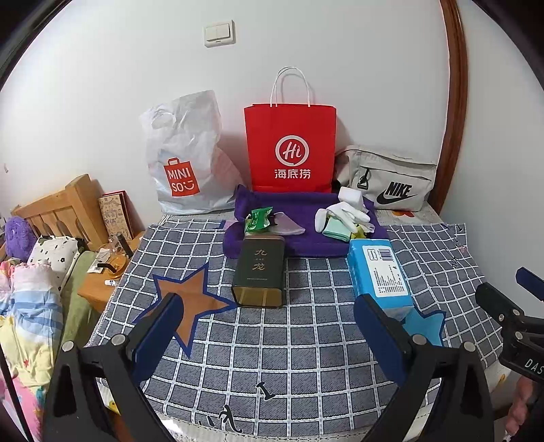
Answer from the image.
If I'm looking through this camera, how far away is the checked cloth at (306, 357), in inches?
10.6 in
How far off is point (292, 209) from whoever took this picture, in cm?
55.6 cm
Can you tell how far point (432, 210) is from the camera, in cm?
56.9 cm
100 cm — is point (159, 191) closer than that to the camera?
yes
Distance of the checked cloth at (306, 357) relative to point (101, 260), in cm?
79.4 cm
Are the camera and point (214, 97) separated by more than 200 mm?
yes
